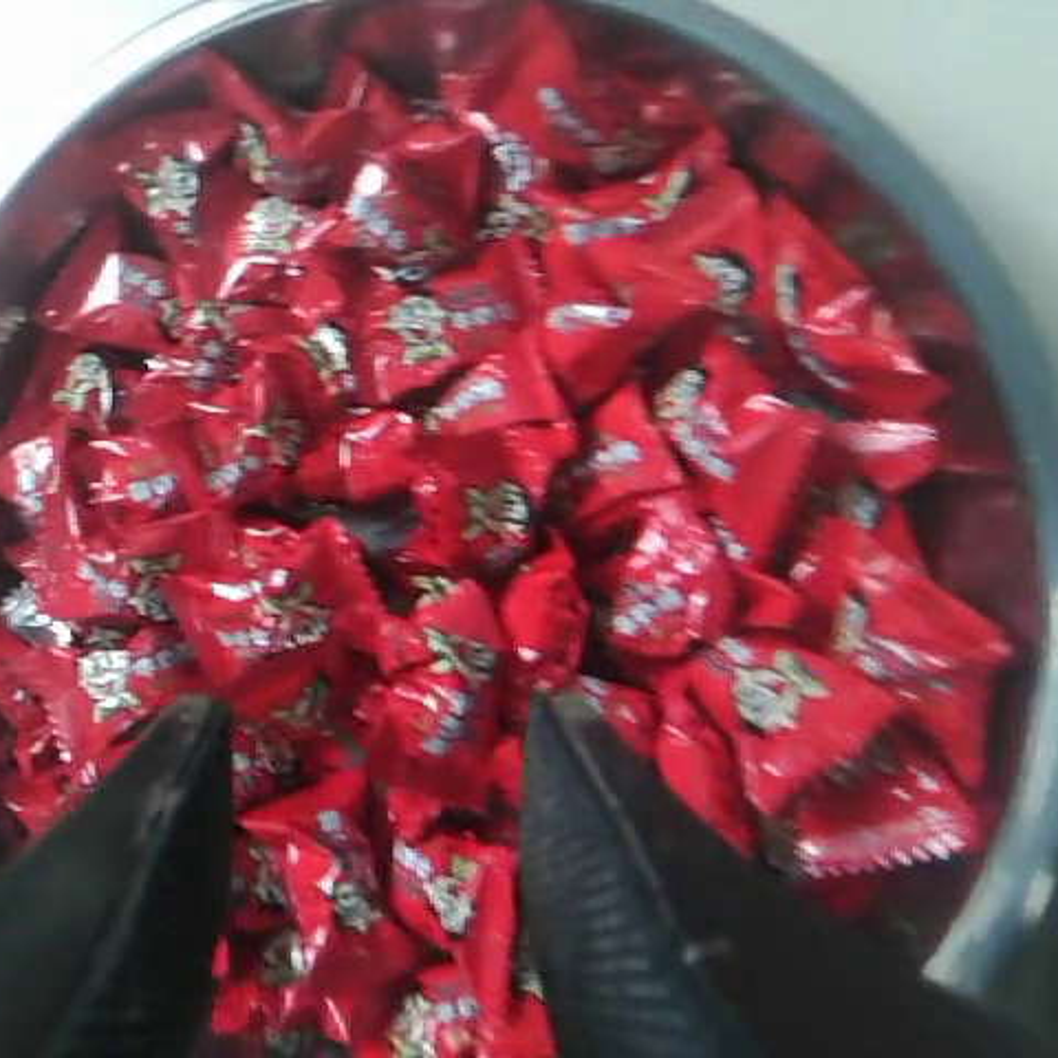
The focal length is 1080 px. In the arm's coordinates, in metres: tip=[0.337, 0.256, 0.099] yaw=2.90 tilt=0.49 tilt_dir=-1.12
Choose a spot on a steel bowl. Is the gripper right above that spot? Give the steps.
Steel bowl: at (1008, 538)
Going straight down, the gripper lands at: (526, 661)
Offset right in the image ≈ 0.079 m
Offset up in the image ≈ 0.026 m
Image right, in the arm's axes = (cos(yaw), sin(yaw)) = (cos(2.90), sin(2.90)) = (-0.971, 0.239)
Image up, in the arm's axes = (-sin(yaw), cos(yaw)) = (-0.239, -0.971)
Move = offset right × image right + offset up × image up = 0.079 × (-0.971, 0.239) + 0.026 × (-0.239, -0.971) = (-0.083, -0.006) m
New position = tip + move = (0.337, 0.256) + (-0.083, -0.006) = (0.254, 0.250) m
Length of the move = √((-0.083)² + (-0.006)²) = 0.083 m
Lined up (within 0.02 m)? 0.083 ≥ 0.02, so no
